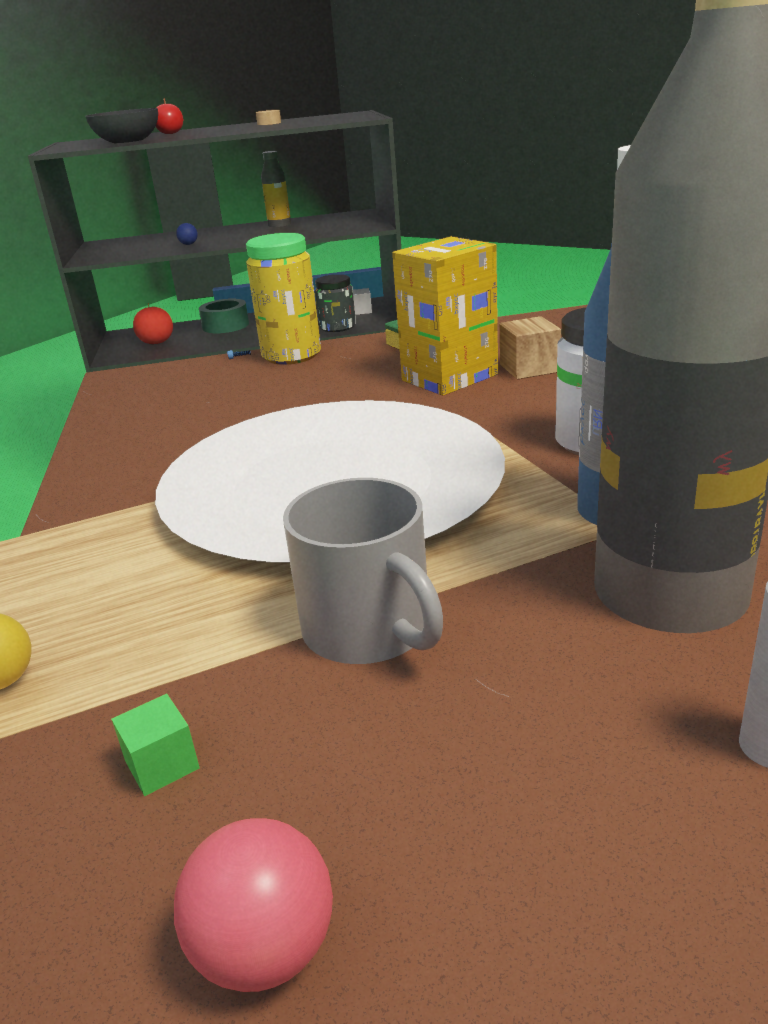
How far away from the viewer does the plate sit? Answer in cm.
approximately 69.1 centimeters

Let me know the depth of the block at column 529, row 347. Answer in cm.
approximately 78.8 centimeters

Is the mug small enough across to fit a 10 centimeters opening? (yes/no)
yes

